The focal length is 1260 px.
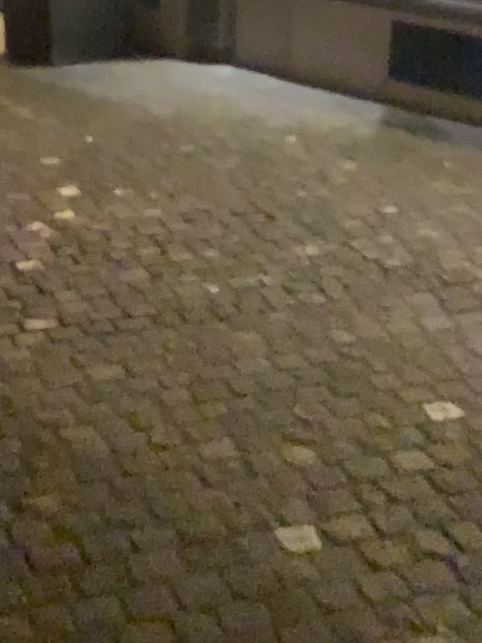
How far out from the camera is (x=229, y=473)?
2.89m

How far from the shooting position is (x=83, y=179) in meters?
4.93

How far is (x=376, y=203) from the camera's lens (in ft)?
15.3

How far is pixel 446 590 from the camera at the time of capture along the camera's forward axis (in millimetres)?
2493

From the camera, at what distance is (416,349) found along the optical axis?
3.52 meters

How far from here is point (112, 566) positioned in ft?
8.34

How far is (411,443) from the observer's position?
119 inches

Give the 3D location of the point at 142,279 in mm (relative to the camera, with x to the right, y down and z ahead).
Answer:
(-311, -132, 3977)

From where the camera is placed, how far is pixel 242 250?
4228 millimetres

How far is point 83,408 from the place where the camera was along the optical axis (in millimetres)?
3160

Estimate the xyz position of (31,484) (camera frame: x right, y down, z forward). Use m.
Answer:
(-0.46, 0.35, 2.82)
